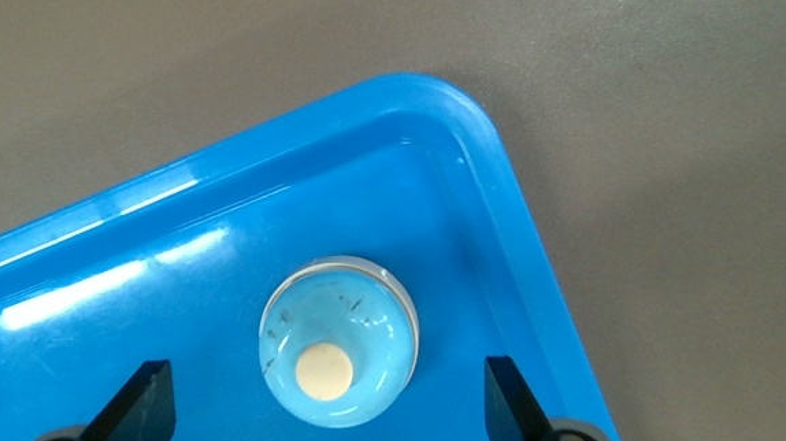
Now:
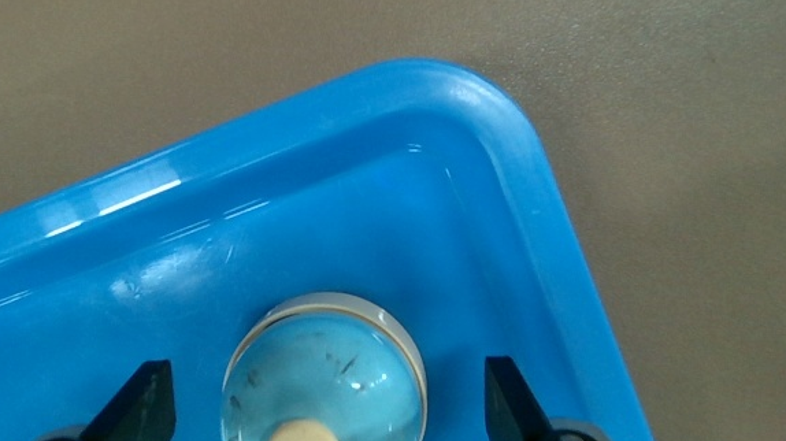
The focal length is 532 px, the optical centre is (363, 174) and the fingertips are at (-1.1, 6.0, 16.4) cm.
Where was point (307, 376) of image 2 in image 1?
[325, 312]
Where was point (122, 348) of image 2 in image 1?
[179, 302]
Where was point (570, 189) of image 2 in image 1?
[529, 173]
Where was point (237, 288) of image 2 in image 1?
[268, 254]
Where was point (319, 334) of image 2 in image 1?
[334, 283]
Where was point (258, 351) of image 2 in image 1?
[288, 296]
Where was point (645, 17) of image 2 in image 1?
[587, 34]
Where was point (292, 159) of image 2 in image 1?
[308, 152]
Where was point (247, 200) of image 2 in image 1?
[270, 186]
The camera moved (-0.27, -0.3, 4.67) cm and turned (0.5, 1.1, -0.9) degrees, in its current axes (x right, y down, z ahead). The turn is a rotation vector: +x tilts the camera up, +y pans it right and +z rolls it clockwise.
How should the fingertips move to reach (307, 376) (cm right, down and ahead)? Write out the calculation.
Same point in image 1: (325, 312)
Lens distortion: small
With the camera's turn undone = (325, 312) rotated by (-0.5, -1.1, 0.9) degrees = (312, 316)
Disparity in y = 316 - 376 = -60 px
Pixels from centre = 316 - 174 = 142 px
Depth = (focal length * move down - pixels from centre * move ahead) / disparity = (532 * (-0.3) - 142 * 4.67) / (-60) = (-159.6 - 663.14) / (-60) = -822.74 / (-60) = 13.7 cm
Right of the camera = (x - centre x) * depth / focal length = (307 - 363) * 13.7 / 532 = -1.4 cm
Down from the camera = (y - centre y) * depth / focal length = (376 - 174) * 13.7 / 532 = 5.2 cm
From the fingertips = (right, down, depth) - fingertips = (-1.4, 5.2, 13.7) - (-1.1, 6.0, 16.4) = (-0.3, -0.8, -2.7) cm
Between the fingers? maybe
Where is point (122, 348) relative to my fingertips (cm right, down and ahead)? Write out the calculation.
Same point in image 1: (179, 302)
Lens distortion: small
With the camera's turn undone = (179, 302) rotated by (-0.5, -1.1, 0.9) degrees = (165, 305)
Disparity in x = 165 - 122 = 43 px
Pixels from centre = 165 - 363 = -198 px
Depth = (focal length * move right - pixels from centre * move ahead) / disparity = (532 * (-0.27) - (-198) * 4.67) / 43 = (-143.64 - (-924.66)) / 43 = 781.02 / 43 = 18.2 cm
Right of the camera = (x - centre x) * depth / focal length = (122 - 363) * 18.2 / 532 = -8.2 cm
Down from the camera = (y - centre y) * depth / focal length = (348 - 174) * 18.2 / 532 = 6.0 cm
From the fingertips = (right, down, depth) - fingertips = (-8.2, 6.0, 18.2) - (-1.1, 6.0, 16.4) = (-7.1, 0.0, 1.8) cm
Between the fingers? no
